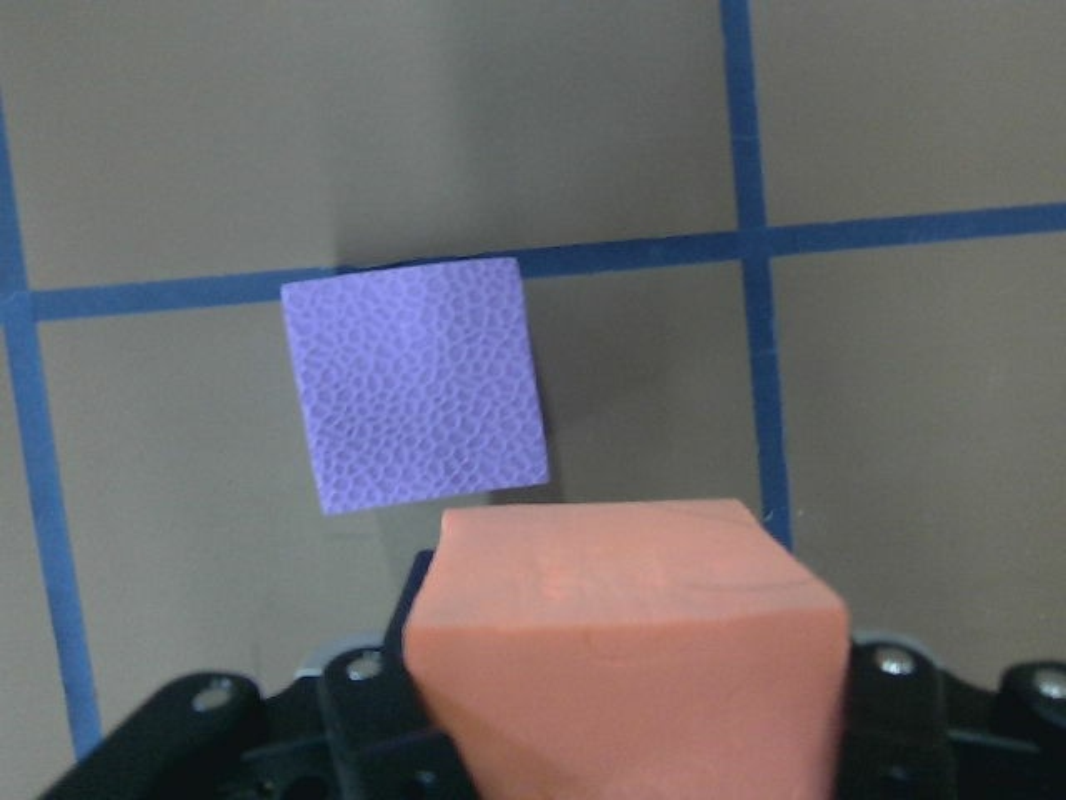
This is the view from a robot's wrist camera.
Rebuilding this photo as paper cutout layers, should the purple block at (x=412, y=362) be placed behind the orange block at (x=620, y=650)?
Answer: Yes.
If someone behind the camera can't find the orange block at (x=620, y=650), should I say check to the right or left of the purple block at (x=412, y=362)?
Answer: Right.
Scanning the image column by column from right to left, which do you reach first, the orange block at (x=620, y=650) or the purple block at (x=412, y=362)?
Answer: The orange block.
